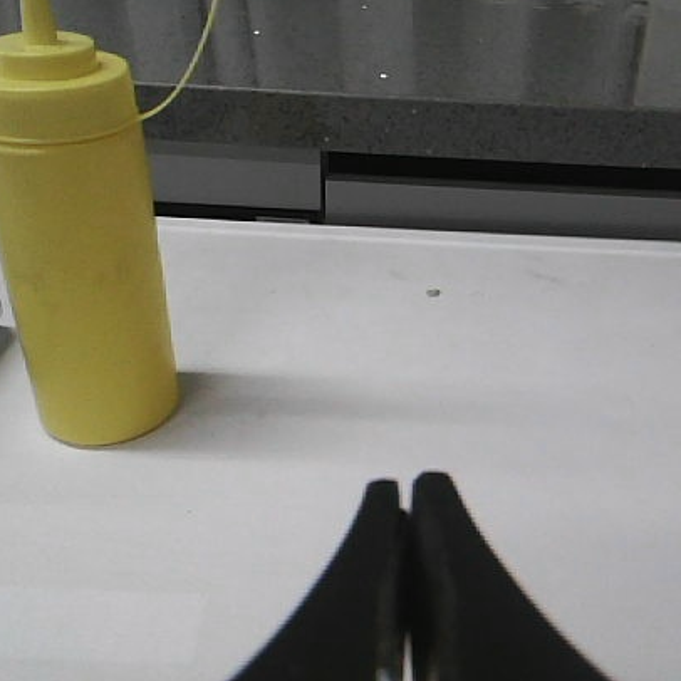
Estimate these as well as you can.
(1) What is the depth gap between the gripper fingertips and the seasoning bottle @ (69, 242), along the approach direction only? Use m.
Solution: around 0.21 m
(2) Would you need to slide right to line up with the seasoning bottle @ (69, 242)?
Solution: no
